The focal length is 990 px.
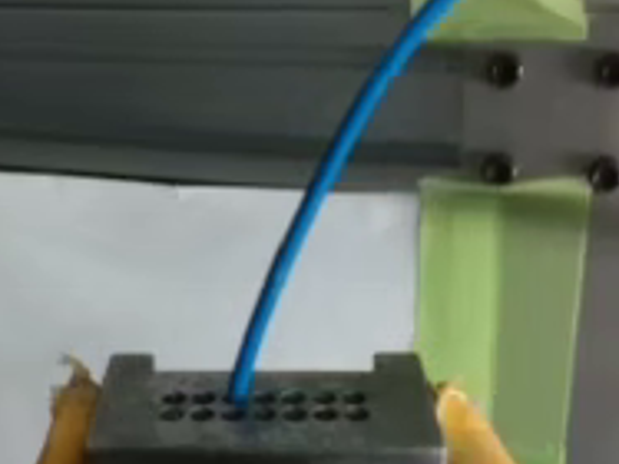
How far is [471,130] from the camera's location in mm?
306

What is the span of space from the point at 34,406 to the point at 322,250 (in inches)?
5.94

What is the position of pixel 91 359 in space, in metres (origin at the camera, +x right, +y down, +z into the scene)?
(-0.085, 0.050, 0.383)

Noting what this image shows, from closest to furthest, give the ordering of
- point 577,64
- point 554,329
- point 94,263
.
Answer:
point 577,64 < point 554,329 < point 94,263

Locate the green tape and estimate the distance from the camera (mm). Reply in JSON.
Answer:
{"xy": [498, 276], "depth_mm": 315}

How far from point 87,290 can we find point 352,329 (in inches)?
4.16

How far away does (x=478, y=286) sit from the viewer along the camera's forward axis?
0.318 metres

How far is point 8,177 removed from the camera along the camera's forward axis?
370mm

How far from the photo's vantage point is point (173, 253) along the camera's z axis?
13.97 inches

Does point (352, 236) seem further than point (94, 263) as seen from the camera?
No

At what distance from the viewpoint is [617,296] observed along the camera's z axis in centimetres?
30.5

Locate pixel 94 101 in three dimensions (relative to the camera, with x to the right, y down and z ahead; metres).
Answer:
(-0.077, -0.047, 0.354)

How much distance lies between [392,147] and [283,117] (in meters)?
0.038

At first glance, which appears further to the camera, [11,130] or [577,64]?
[11,130]

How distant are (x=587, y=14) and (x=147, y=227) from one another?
16.2cm

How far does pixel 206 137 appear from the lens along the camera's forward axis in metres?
0.342

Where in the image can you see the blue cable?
(369,114)

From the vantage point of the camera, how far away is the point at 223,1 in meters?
0.327

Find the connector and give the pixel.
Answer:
(263, 422)

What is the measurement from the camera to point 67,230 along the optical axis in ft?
1.208
